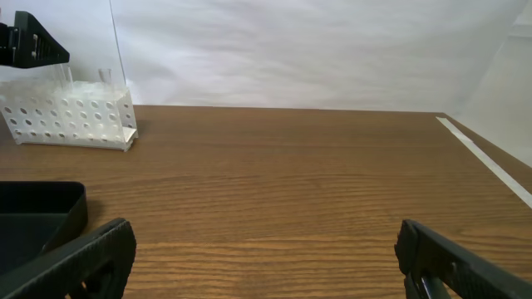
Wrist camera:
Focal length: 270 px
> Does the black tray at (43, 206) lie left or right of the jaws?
I'd say left.
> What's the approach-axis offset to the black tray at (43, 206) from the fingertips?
The black tray at (43, 206): 13.9 centimetres.
